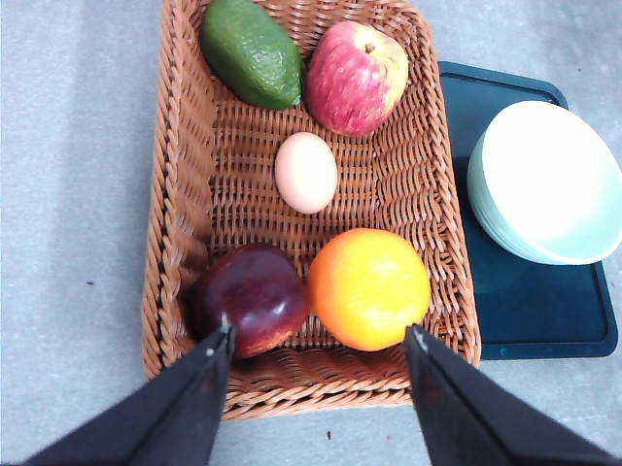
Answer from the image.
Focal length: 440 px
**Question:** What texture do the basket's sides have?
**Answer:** Woven

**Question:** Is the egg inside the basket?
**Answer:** Yes, it is.

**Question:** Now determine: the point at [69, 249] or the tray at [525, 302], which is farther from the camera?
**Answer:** The tray at [525, 302].

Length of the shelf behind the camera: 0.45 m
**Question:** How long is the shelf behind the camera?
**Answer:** The shelf behind the camera is 0.45 m long.

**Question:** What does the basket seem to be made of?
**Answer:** Wicker

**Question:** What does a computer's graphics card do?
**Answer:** It processes and renders images for the display.

